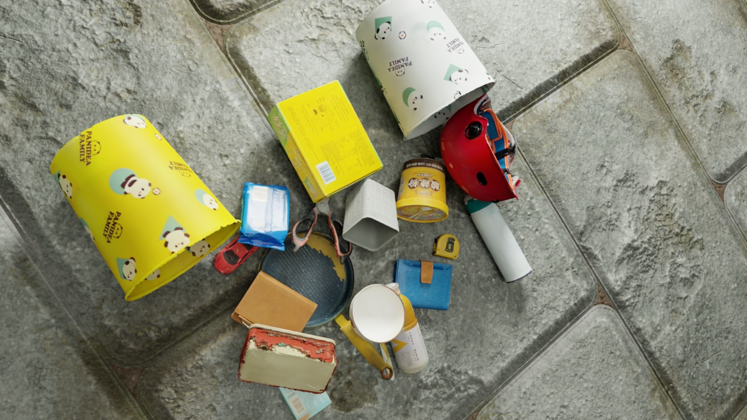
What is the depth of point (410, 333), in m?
1.085
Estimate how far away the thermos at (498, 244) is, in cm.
123.7
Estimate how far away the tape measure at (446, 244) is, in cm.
121.2
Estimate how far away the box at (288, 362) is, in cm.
97.4
